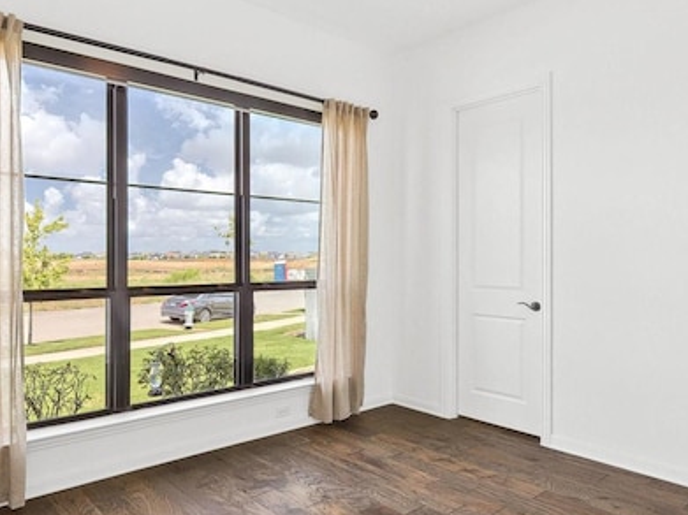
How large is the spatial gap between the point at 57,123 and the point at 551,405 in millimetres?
3506

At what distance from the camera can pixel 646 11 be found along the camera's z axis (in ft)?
11.0

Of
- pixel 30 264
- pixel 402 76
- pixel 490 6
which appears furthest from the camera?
pixel 402 76

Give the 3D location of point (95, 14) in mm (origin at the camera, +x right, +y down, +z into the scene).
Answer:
(-1380, -1346, 2903)

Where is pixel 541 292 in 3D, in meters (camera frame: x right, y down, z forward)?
(1.33, 0.24, 3.84)

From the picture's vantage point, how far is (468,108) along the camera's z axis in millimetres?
4297

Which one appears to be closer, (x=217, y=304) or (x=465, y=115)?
(x=217, y=304)

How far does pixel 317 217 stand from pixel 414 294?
1105 mm

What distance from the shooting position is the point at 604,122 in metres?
3.52

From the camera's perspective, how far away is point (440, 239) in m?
4.43

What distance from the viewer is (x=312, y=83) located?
403cm

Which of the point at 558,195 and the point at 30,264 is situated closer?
the point at 30,264

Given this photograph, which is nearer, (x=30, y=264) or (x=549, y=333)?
(x=30, y=264)

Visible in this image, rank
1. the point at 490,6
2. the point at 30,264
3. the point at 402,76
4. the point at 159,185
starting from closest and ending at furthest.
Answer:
the point at 30,264, the point at 159,185, the point at 490,6, the point at 402,76

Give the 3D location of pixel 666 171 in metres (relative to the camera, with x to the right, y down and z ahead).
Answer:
(1.82, -0.49, 3.28)

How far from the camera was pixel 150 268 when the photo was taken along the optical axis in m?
3.19

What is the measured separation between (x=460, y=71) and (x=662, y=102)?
148 centimetres

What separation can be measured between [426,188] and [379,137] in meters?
0.58

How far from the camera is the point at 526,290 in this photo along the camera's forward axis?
3.96 metres

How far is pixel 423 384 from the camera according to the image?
453 centimetres

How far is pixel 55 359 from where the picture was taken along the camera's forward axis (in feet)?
9.34

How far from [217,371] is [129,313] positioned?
0.79 metres

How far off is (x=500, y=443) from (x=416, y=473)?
84cm
